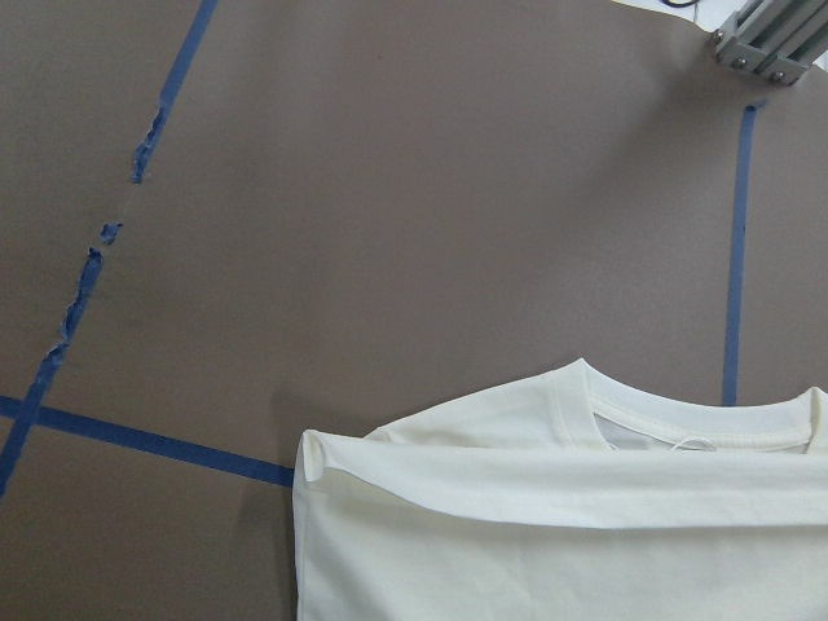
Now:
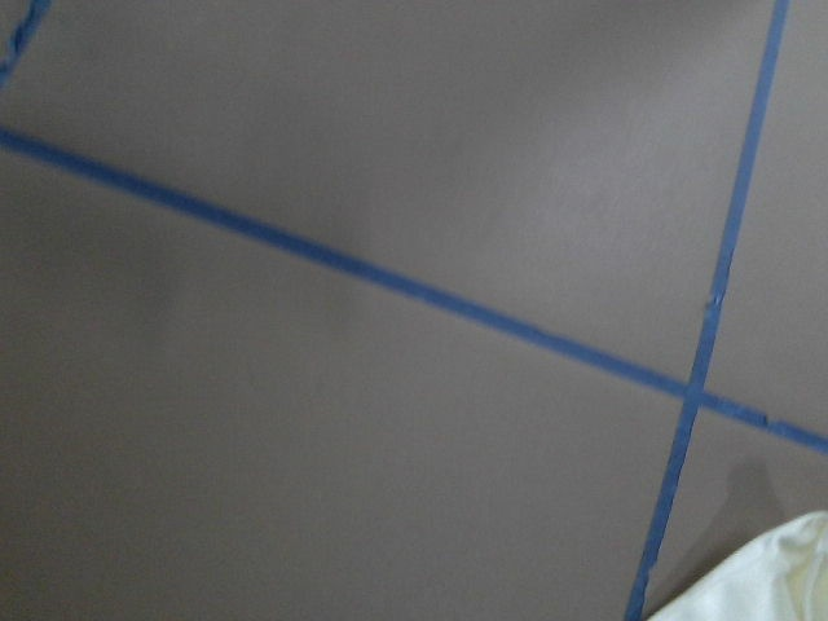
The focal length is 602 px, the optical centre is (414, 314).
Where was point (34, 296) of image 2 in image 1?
[94, 578]
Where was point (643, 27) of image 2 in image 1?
[616, 233]
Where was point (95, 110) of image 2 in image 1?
[139, 392]
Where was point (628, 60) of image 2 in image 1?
[606, 265]
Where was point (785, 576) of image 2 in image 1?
out of view
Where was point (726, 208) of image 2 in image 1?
[719, 390]
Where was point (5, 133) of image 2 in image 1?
[61, 426]
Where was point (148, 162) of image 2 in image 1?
[188, 432]
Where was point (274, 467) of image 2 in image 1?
out of view
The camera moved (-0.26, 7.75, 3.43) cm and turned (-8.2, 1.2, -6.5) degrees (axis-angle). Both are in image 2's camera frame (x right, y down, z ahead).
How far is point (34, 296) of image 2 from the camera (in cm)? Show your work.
In image 1: (94, 578)
Lens distortion: small
With the camera's turn undone = (94, 578) rotated by (8.2, -1.2, 6.5) degrees = (71, 447)
Parallax in y = 447 - 296 = 151 px
Pixels from centre = 447 - 314 = 133 px
Depth = (focal length × move down - pixels from centre × move ahead) / parallax = (602 × 7.75 - 133 × 3.43) / 151 = (4665.5 - 456.19) / 151 = 4209.31 / 151 = 27.9 cm
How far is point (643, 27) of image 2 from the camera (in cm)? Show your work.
In image 1: (616, 233)
Lens distortion: small
With the camera's turn undone = (616, 233) rotated by (8.2, -1.2, 6.5) degrees = (620, 168)
Parallax in y = 168 - 27 = 141 px
Pixels from centre = 168 - 314 = -146 px
Depth = (focal length × move down - pixels from centre × move ahead) / parallax = (602 × 7.75 - (-146) × 3.43) / 141 = (4665.5 - (-500.78)) / 141 = 5166.28 / 141 = 36.6 cm
